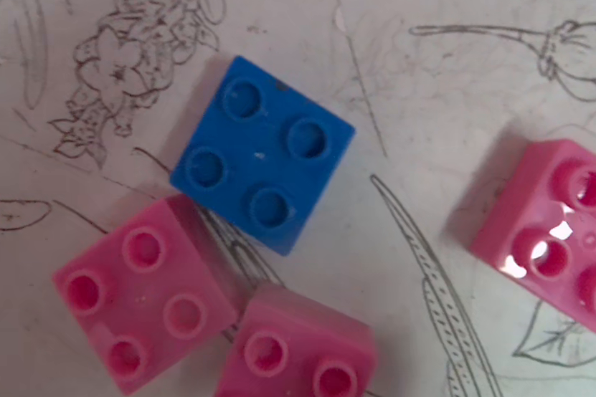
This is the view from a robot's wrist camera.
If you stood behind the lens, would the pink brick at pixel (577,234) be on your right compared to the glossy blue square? yes
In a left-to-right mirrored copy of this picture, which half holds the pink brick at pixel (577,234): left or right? left
